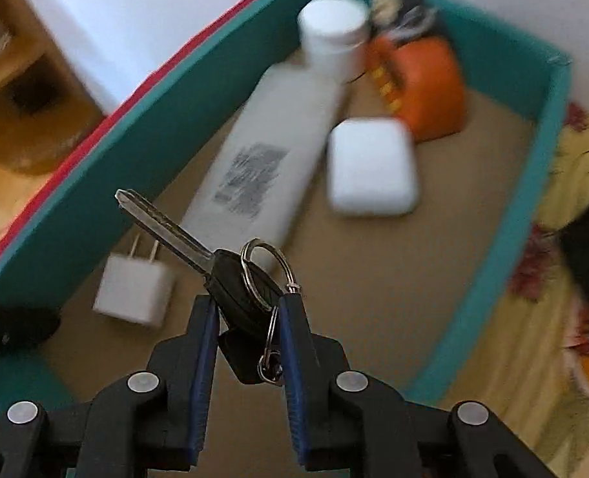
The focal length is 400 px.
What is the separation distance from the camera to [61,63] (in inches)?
33.88

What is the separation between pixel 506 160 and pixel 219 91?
18.1 centimetres

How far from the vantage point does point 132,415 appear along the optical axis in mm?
65

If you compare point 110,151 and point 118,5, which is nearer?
point 110,151

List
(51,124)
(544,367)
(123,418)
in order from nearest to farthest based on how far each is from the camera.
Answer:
(123,418)
(544,367)
(51,124)

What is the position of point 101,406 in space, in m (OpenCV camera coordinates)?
(-0.036, 0.034, 0.066)

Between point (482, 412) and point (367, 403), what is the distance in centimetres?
2.5

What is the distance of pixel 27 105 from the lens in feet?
4.05

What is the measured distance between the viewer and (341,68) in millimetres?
234

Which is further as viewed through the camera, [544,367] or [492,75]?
[492,75]

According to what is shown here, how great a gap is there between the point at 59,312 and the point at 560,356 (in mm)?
279

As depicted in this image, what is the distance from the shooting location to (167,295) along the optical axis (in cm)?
19.2

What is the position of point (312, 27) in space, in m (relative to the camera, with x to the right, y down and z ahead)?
(0.014, -0.127, 0.214)

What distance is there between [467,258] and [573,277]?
0.221ft

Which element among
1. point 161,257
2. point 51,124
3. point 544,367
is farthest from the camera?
point 51,124

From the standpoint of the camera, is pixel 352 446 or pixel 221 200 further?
pixel 221 200

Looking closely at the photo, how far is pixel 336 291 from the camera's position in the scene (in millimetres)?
194

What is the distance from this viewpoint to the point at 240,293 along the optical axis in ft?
0.39

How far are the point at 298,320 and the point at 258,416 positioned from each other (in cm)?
9.5

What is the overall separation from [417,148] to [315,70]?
0.08m

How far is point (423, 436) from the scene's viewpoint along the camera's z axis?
70 mm

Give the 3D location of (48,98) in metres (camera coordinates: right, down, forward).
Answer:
(-0.966, -0.548, 1.269)

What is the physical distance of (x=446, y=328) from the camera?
0.594 ft
